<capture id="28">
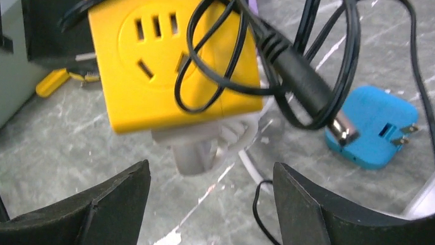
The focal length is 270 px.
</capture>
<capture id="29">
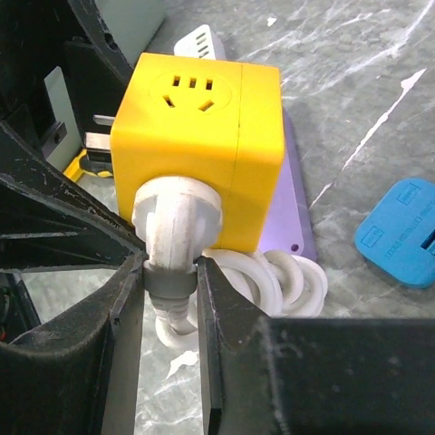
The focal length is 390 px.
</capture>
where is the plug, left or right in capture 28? Right.
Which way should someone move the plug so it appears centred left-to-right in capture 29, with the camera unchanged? Left.
